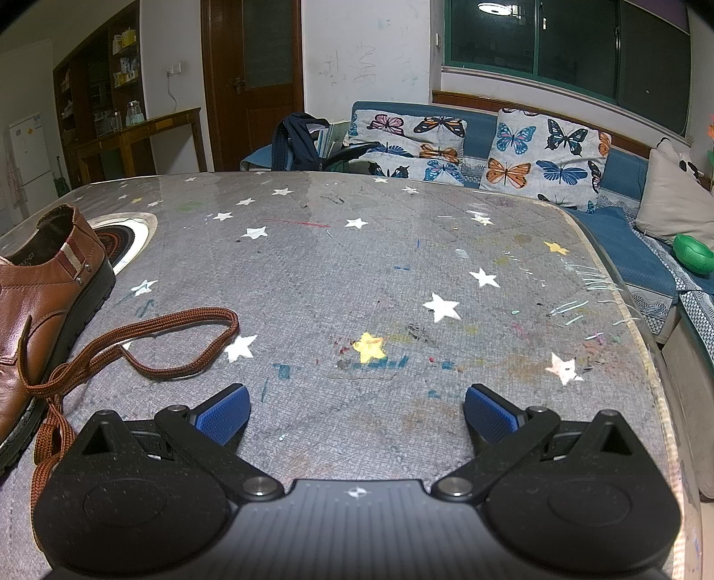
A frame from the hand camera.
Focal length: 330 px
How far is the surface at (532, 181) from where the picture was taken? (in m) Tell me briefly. Estimated at 1.33m.
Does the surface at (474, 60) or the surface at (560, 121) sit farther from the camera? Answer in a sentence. The surface at (474, 60) is deeper.
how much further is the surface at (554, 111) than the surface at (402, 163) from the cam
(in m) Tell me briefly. 0.26m behind.
